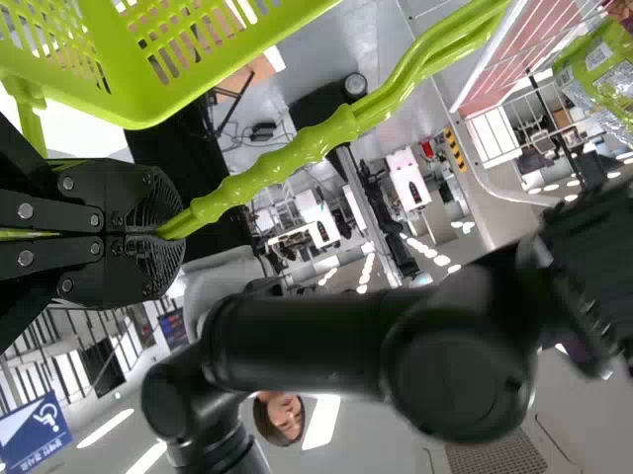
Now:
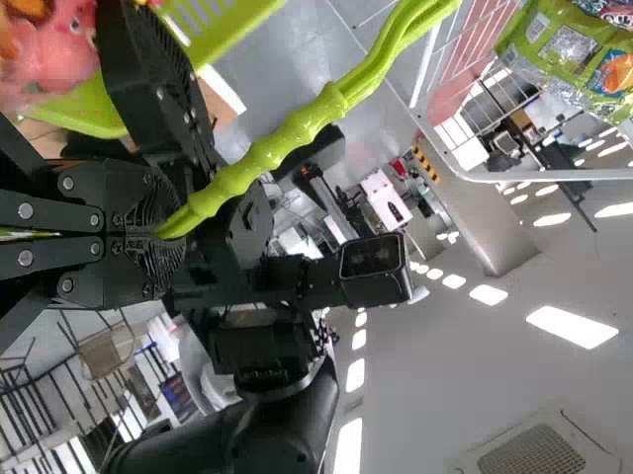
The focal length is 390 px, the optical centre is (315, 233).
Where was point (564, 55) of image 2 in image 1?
[619, 90]
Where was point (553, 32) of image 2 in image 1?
[613, 64]
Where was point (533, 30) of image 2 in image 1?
[593, 58]
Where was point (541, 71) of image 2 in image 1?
[592, 100]
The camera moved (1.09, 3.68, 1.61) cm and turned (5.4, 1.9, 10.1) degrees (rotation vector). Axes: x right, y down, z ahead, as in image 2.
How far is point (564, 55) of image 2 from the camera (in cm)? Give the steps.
Same point in image 1: (619, 90)
Lens distortion: small
Without the rotation = (619, 90) rotated by (-5.4, -1.9, -10.1) degrees = (564, 87)
Disparity in y = 87 − 55 = 32 px
Pixels from centre = 87 − 233 = -146 px
Depth = (focal length × move down − pixels from centre × move ahead) / disparity = (390 × 3.68 − (-146) × 1.61) / 32 = (1435.2 − (-235.06)) / 32 = 1670.26 / 32 = 52.2 cm
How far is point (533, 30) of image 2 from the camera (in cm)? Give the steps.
Same point in image 1: (593, 58)
Lens distortion: small
Without the rotation = (593, 58) rotated by (-5.4, -1.9, -10.1) degrees = (534, 62)
Disparity in y = 62 − 30 = 32 px
Pixels from centre = 62 − 233 = -171 px
Depth = (focal length × move down − pixels from centre × move ahead) / disparity = (390 × 3.68 − (-171) × 1.61) / 32 = (1435.2 − (-275.31)) / 32 = 1710.51 / 32 = 53.5 cm
